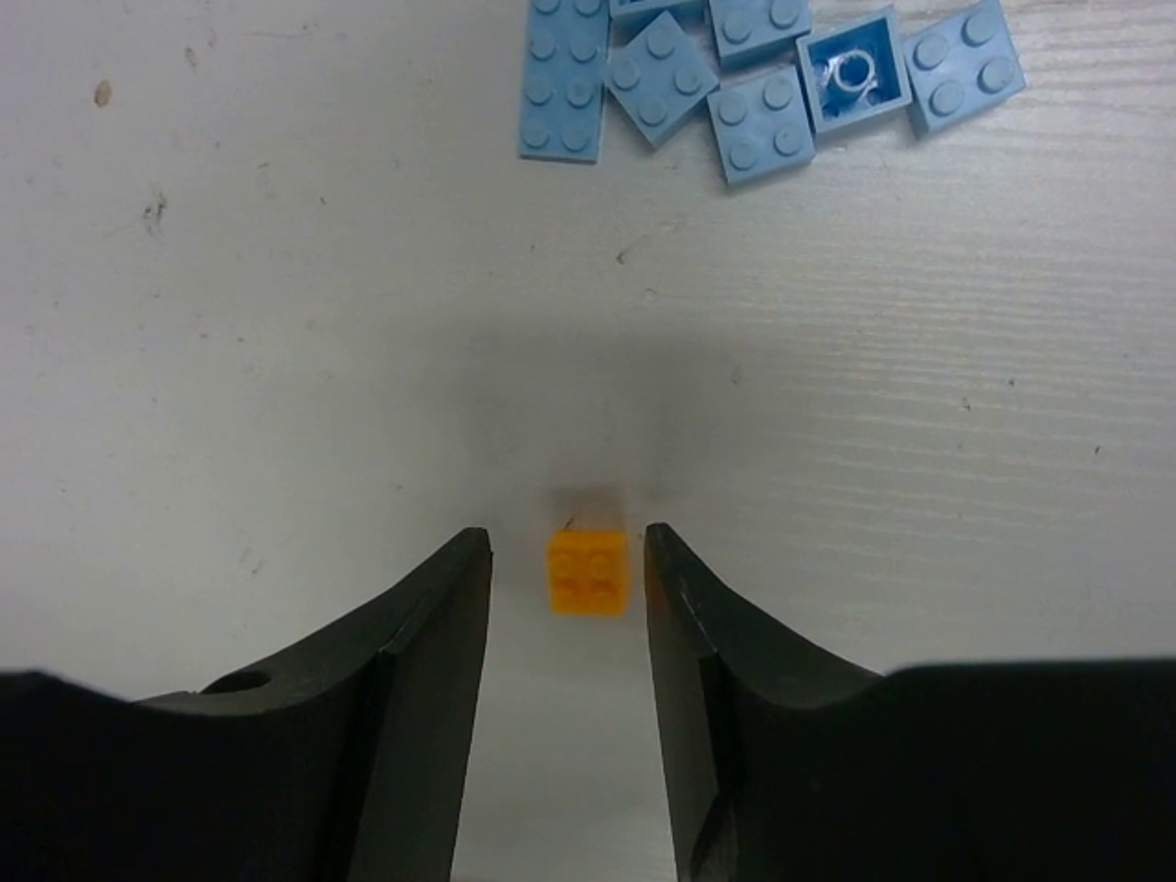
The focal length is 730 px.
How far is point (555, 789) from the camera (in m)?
0.18
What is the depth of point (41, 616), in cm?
20.5
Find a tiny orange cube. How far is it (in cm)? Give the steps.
Position in the image: (585, 559)
Edge pixels: (588, 531), (588, 612)
Apparent size = 612 - 531 = 81 px
True size ~ 1.8 cm
Depth = focal length * true size / apparent size = 730 * 1.8 / 81 = 16.2 cm
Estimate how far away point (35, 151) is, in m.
0.17
